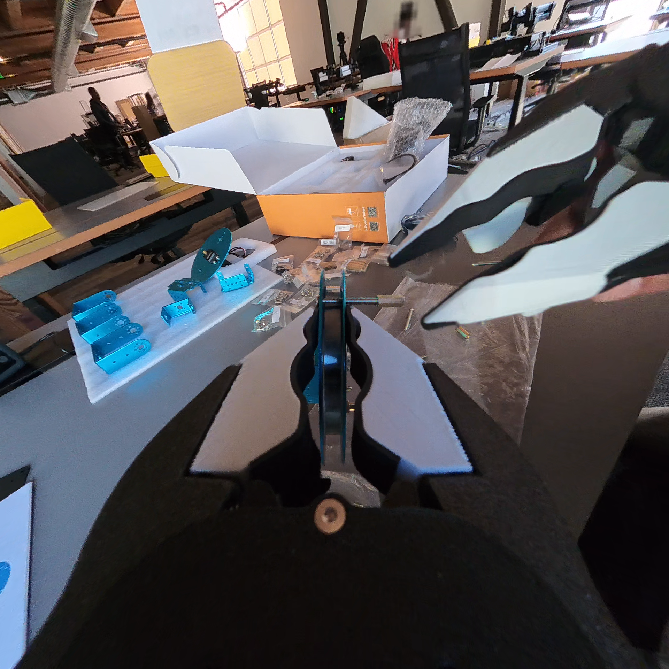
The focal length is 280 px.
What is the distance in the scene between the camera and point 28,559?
23.7 cm

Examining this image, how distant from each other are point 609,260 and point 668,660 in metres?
0.32

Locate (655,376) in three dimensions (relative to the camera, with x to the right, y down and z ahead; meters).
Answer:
(0.276, 0.036, 0.242)

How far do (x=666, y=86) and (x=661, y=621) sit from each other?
1.236 ft

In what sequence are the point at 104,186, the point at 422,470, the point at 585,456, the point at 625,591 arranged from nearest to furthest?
the point at 422,470
the point at 585,456
the point at 625,591
the point at 104,186

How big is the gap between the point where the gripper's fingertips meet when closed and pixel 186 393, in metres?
0.27

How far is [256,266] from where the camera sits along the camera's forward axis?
528 mm

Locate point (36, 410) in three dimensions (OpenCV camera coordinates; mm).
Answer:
(-394, 100, 370)

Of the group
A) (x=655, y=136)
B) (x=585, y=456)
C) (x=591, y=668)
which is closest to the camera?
(x=591, y=668)

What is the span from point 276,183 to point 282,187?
0.072 feet

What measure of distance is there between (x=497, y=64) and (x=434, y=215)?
2.75 m

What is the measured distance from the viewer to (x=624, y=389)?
0.24 m

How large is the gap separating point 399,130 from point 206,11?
951mm

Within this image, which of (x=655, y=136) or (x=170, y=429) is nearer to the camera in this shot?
(x=170, y=429)

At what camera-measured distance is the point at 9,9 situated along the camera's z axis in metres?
4.54

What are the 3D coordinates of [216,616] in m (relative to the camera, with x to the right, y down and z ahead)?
(-0.017, 0.041, 0.040)

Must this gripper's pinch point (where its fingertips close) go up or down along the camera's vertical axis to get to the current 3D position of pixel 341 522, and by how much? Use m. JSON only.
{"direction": "down", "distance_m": 0.049}

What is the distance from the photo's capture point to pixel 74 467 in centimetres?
29.6

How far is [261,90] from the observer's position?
10.819 feet

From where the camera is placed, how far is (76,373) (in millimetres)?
410

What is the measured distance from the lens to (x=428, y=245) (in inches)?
5.59

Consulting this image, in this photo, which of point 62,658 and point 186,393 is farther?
point 186,393

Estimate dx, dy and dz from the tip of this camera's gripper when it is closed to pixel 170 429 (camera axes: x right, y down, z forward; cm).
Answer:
(-4.2, 3.9, -8.1)

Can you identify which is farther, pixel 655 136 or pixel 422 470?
pixel 655 136

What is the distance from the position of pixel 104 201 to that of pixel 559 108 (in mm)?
1705

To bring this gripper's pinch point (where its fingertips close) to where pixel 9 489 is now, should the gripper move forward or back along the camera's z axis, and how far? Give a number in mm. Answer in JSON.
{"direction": "forward", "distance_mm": 137}

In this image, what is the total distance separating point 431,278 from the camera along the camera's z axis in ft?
1.31
